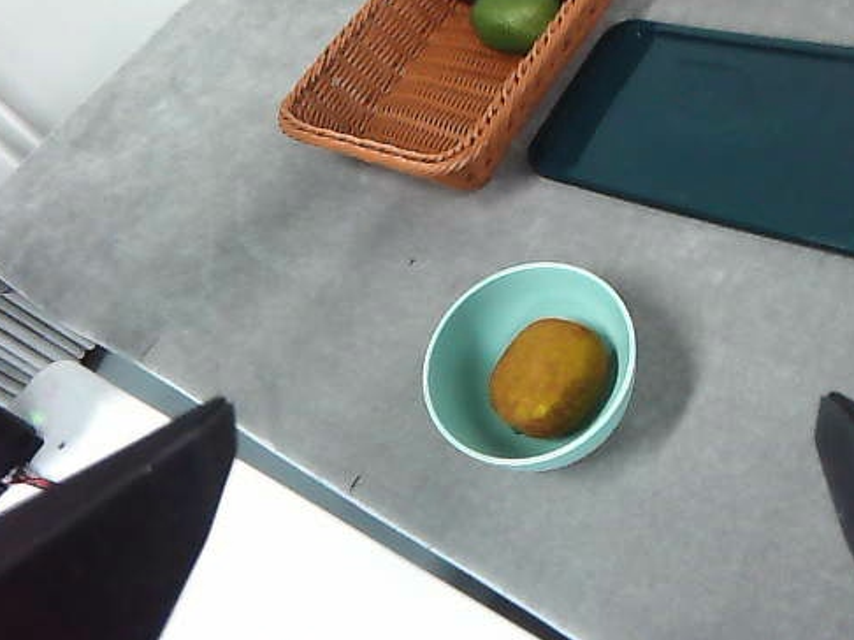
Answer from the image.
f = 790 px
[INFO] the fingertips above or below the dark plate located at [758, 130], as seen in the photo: below
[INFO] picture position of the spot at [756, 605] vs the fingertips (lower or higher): lower
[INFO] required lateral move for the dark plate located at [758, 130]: right
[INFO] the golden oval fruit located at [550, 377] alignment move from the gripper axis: right 1.3 centimetres / down 15.6 centimetres
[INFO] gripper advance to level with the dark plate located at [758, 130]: 41.6 centimetres
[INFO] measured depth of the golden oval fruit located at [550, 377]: 42.5 centimetres
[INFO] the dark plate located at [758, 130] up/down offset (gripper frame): down 5.9 centimetres
